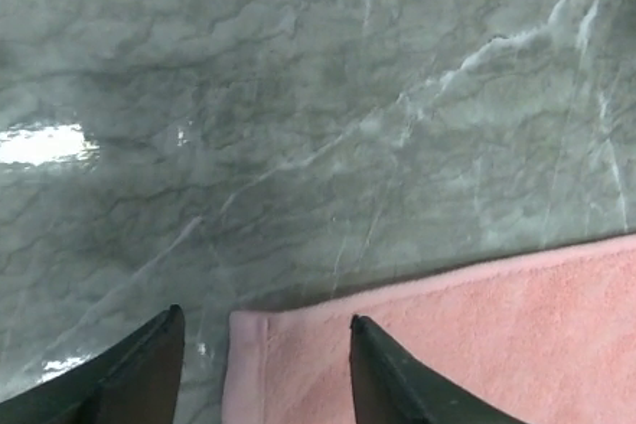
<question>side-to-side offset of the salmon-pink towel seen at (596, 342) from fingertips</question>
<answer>14.9 centimetres right</answer>
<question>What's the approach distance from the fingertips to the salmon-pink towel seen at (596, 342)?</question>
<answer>~5.7 centimetres</answer>
